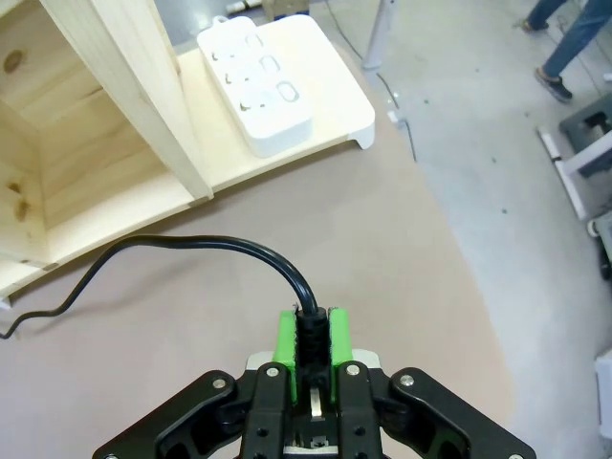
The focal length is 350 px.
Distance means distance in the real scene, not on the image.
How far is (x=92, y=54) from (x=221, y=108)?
0.832ft

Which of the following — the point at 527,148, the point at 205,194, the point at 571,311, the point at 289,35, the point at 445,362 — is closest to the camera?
the point at 205,194

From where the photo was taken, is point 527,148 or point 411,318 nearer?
point 411,318

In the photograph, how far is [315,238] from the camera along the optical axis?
0.388 m

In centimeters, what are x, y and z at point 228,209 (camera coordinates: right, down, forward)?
(-9.1, -3.2, 39.3)

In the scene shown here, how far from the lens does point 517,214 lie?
4.431ft

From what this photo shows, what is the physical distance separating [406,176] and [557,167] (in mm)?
1547

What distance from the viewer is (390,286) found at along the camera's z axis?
1.243 feet

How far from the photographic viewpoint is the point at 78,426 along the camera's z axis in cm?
32.6

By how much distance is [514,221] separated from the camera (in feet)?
4.408

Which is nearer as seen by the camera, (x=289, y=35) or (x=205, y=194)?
(x=205, y=194)

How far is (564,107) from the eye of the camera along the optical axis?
152.8cm

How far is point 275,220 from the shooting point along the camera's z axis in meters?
0.392

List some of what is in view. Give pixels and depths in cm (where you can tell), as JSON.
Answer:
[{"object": "white power strip", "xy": [259, 80], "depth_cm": 33.2}, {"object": "cable", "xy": [202, 240]}]

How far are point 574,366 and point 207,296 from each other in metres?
1.697

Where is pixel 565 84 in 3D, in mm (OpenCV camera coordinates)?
(1627, -959, 1580)

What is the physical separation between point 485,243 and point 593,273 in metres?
0.707

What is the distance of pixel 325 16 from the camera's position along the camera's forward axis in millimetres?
1590
